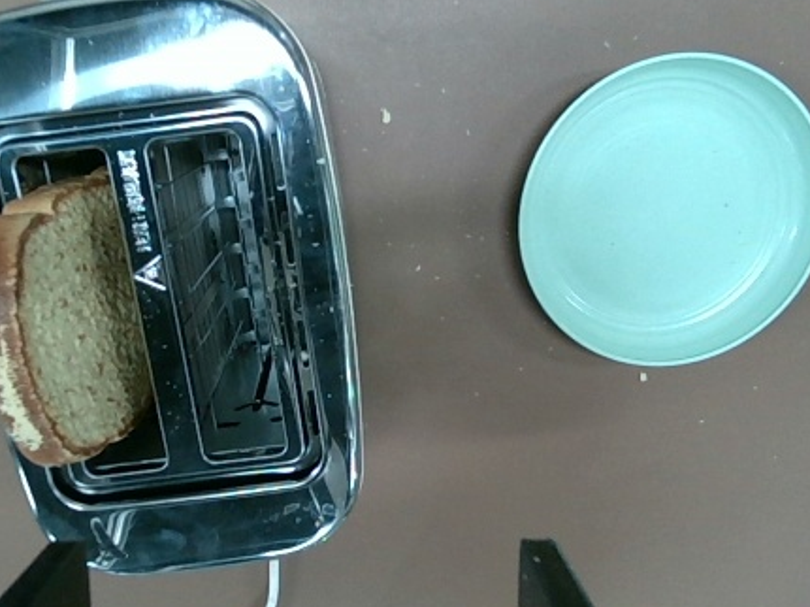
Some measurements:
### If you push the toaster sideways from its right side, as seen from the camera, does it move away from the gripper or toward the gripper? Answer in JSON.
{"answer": "away from the gripper"}

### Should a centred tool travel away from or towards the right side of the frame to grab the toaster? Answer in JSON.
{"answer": "away from"}

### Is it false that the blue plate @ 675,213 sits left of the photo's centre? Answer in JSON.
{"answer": "yes"}

